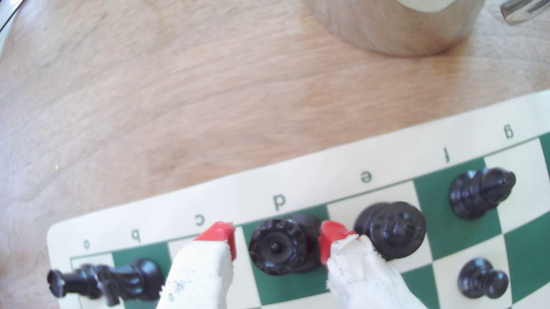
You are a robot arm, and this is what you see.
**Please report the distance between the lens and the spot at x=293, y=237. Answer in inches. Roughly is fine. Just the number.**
4

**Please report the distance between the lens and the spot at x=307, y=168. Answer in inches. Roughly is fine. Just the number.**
6

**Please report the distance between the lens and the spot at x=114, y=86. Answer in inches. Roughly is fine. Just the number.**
7

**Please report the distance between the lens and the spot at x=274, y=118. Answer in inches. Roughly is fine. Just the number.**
6

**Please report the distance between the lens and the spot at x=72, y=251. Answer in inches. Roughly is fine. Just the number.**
6

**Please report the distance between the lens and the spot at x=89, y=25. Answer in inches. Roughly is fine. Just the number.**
8

